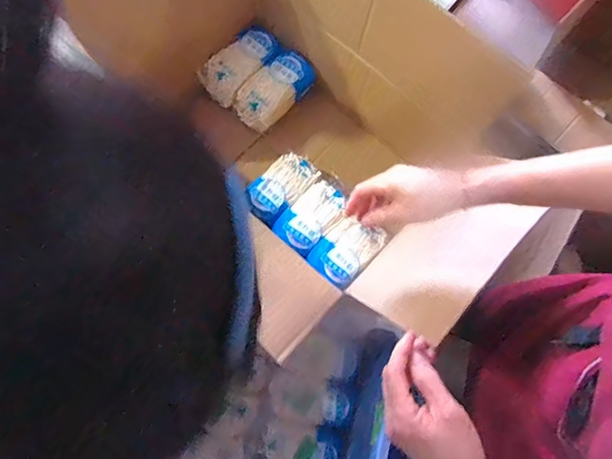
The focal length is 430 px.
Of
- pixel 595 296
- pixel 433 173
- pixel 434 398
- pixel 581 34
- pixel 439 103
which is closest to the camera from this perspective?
pixel 434 398

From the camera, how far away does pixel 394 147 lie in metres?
0.860

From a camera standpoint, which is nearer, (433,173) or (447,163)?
(433,173)

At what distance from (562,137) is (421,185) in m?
0.953

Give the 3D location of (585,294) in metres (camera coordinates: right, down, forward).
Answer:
(0.359, 0.084, 0.557)

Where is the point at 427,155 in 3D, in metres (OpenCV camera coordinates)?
(0.238, -0.145, 0.849)

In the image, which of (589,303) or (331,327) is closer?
(589,303)

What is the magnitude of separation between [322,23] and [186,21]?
257mm

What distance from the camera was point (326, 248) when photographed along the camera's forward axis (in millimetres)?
721

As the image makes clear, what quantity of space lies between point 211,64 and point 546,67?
1205 mm

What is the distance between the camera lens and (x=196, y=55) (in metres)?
0.840

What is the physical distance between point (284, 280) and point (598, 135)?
1.055 meters

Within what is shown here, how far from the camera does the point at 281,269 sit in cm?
61.5

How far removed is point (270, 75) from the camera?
31.70 inches

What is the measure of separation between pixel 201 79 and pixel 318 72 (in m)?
0.225

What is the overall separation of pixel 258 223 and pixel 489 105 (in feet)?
1.469

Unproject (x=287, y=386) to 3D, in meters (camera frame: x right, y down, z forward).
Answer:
(-0.035, 0.305, 0.840)

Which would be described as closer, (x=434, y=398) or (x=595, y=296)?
(x=434, y=398)

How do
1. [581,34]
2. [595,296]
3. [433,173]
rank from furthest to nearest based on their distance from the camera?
[581,34]
[595,296]
[433,173]

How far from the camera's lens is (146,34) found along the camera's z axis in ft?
2.604

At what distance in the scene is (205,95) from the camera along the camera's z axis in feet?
2.838

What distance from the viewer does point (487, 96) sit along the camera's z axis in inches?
28.91

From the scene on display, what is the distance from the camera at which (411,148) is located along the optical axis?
850 millimetres
